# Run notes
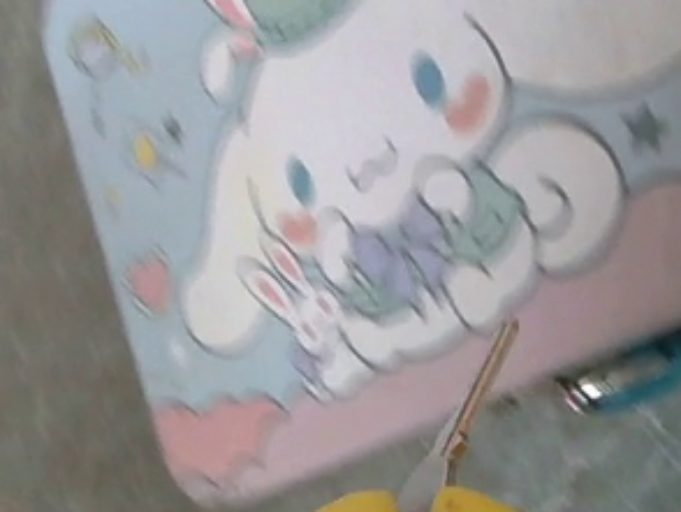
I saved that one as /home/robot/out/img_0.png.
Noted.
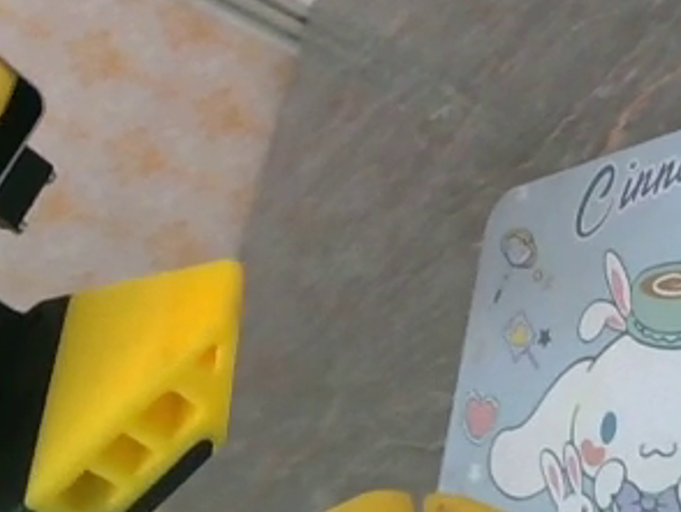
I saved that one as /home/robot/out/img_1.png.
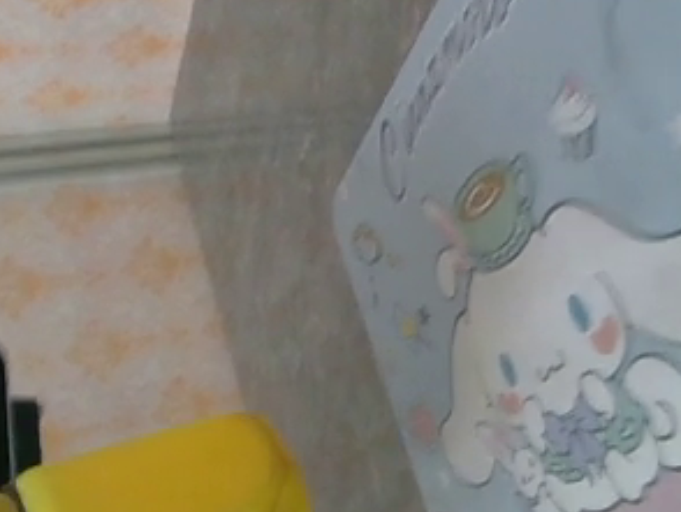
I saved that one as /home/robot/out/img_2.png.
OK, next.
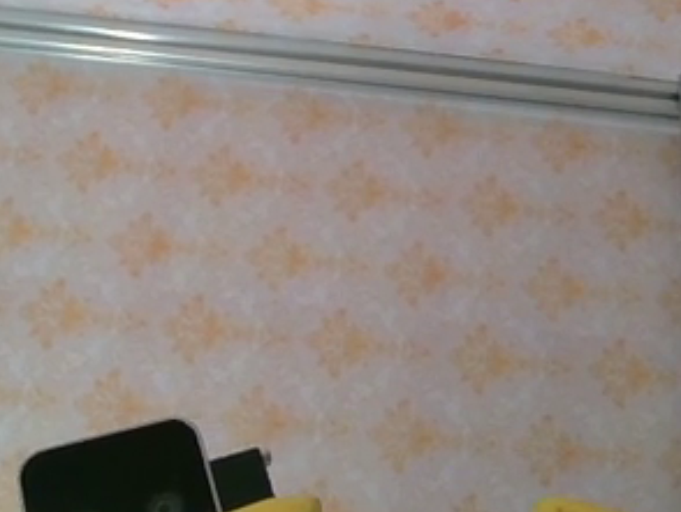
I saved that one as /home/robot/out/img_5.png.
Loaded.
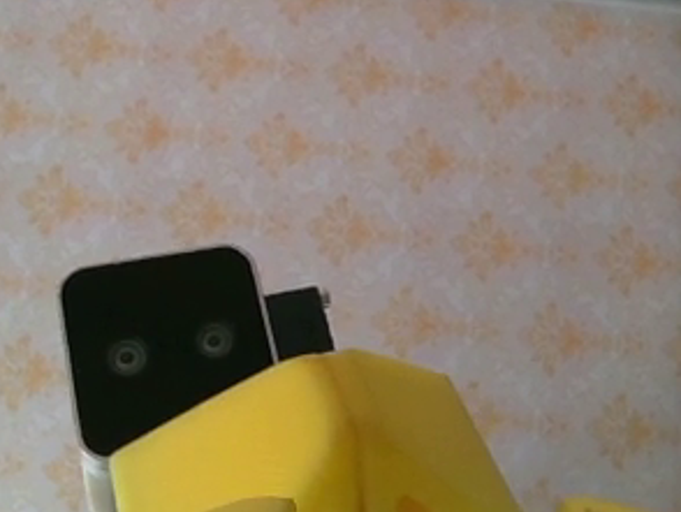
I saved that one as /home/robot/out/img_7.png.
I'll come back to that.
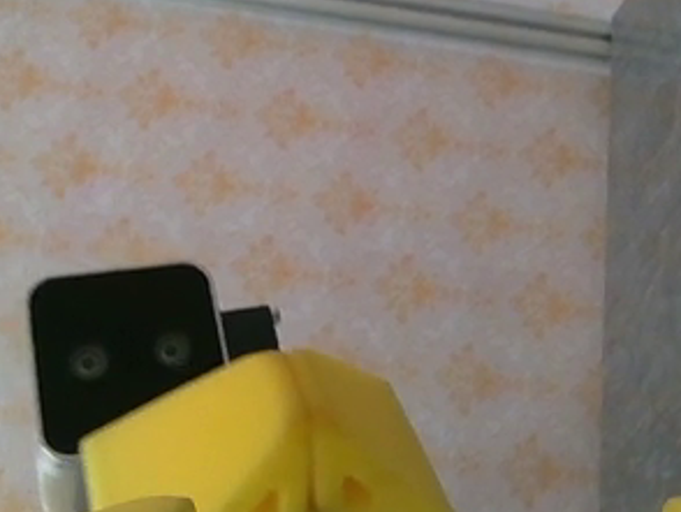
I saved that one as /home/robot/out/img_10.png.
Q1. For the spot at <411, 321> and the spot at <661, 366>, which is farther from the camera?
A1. The spot at <411, 321>

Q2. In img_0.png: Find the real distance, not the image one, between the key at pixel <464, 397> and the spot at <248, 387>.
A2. About 55 mm

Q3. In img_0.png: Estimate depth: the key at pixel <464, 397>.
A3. About 135 mm

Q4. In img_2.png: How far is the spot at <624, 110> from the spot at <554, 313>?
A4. About 50 mm

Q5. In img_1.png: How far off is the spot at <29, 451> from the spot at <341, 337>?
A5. About 357 mm

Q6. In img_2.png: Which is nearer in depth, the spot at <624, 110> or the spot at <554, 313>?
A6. The spot at <624, 110>

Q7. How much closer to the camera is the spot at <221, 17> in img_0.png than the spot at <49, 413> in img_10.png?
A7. 30 mm

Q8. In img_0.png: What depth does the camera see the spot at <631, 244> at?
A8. About 112 mm

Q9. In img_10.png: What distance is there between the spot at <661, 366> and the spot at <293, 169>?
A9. About 374 mm

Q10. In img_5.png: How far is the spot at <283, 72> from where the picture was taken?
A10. About 851 mm

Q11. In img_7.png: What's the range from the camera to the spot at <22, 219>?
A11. About 787 mm

